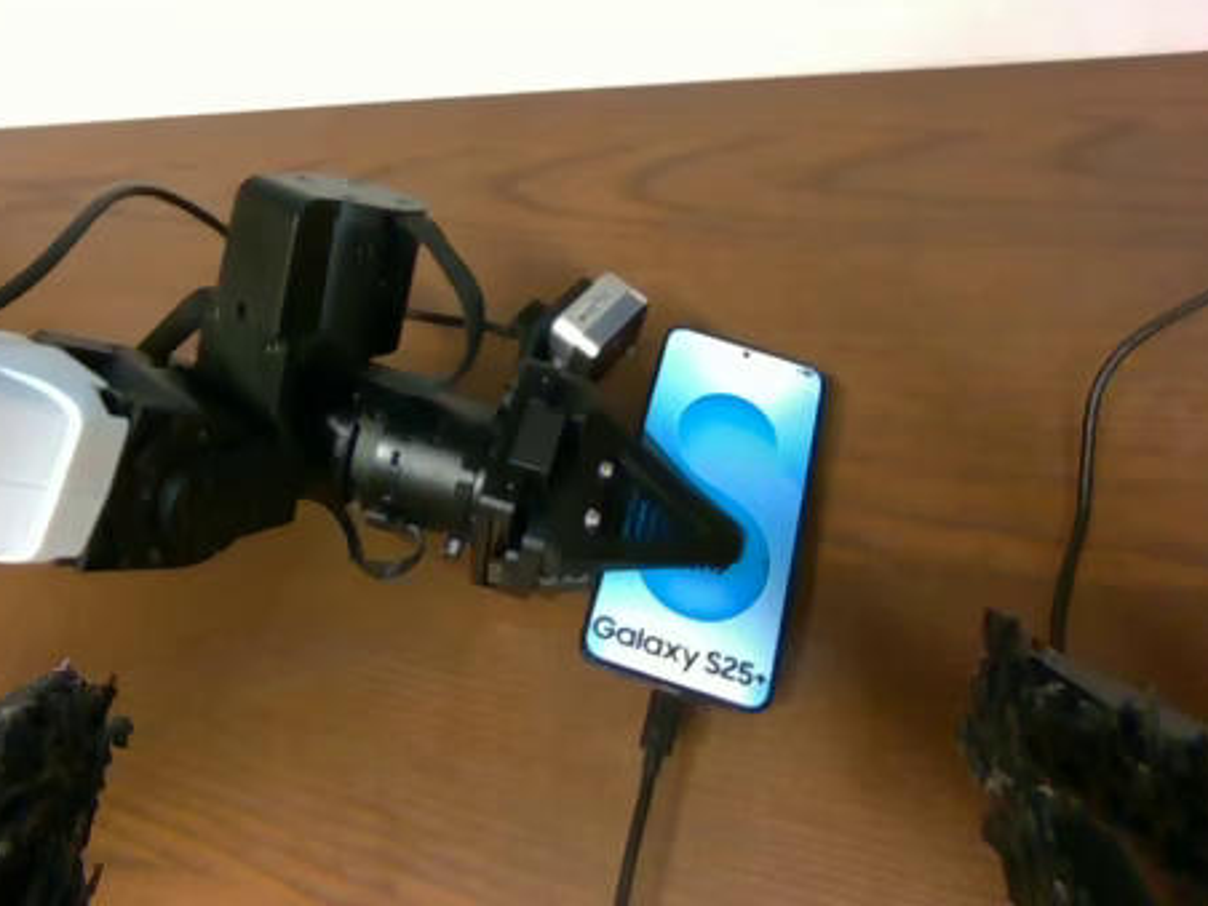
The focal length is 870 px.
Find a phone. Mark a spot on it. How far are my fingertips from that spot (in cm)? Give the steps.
Where the fingertips would meet: pixel (508, 739), depth ~ 9.5 cm
Phone: pixel (682, 624), depth ~ 33.3 cm
Forward = object depth - fingertip depth = 33.3 - 9.5 = 23.8 cm
Right of the fingertips ~ 6.6 cm
Down from the fingertips ~ 4.3 cm
Distance = sqrt(forward**2 + right**2 + down**2) = sqrt(23.8**2 + 6.6**2 + 4.3**2) = 25.1 cm
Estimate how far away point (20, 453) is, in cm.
23.4
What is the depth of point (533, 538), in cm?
32.1
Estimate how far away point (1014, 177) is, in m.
0.47
